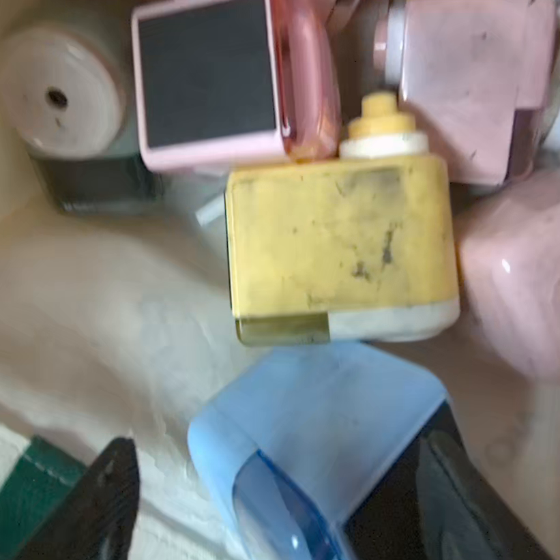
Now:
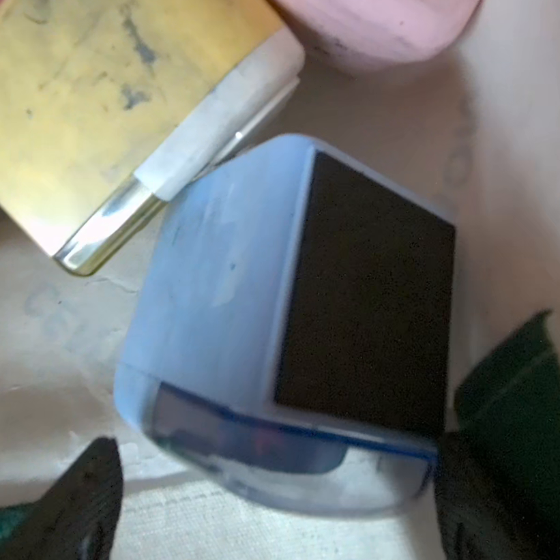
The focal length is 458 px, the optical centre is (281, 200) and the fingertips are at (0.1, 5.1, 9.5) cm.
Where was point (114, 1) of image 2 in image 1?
[390, 216]
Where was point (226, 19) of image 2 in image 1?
[441, 272]
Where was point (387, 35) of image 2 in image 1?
[524, 352]
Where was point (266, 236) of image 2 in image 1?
[387, 424]
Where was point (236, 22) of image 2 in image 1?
[444, 278]
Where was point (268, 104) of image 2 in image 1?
[426, 334]
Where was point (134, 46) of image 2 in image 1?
[383, 248]
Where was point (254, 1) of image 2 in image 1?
[453, 269]
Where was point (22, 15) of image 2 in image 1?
[334, 181]
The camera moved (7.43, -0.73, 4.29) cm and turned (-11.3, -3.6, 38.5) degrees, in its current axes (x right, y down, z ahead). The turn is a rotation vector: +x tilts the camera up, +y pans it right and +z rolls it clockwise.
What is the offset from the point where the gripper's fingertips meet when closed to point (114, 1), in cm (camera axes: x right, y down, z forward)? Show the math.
In image 1: (390, 216)
Lens distortion: small
Without the rotation = (390, 216) rotated by (11.3, 3.6, -38.5) degrees = (378, 46)
Parallax in x = 378 - 114 = 264 px
Pixels from centre = 378 - 281 = 97 px
Depth = (focal length × move right - pixels from centre × move ahead) / parallax = (458 × 7.43 - 97 × 4.29) / 264 = (3402.94 - 416.13) / 264 = 2986.81 / 264 = 11.3 cm
Right of the camera ≈ -4.1 cm
Down from the camera ≈ -4.6 cm
Offset = (right, down, depth) - fingertips = (-4.1, -4.6, 11.3) - (0.1, 5.1, 9.5) = (-4.2, -9.7, 1.8) cm
Between the fingers? no
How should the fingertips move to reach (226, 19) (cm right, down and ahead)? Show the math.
In image 1: (441, 272)
Lens distortion: small
Without the rotation = (441, 272) rotated by (11.3, 3.6, -38.5) degrees = (455, 60)
Parallax in x = 455 - 226 = 229 px
Pixels from centre = 455 - 281 = 174 px
Depth = (focal length × move right - pixels from centre × move ahead) / parallax = (458 × 7.43 - 174 × 4.29) / 229 = (3402.94 - 746.46) / 229 = 2656.48 / 229 = 11.6 cm
Right of the camera ≈ -1.4 cm
Down from the camera ≈ -4.3 cm
Offset = (right, down, depth) - fingertips = (-1.4, -4.3, 11.6) - (0.1, 5.1, 9.5) = (-1.5, -9.4, 2.1) cm
Between the fingers? no
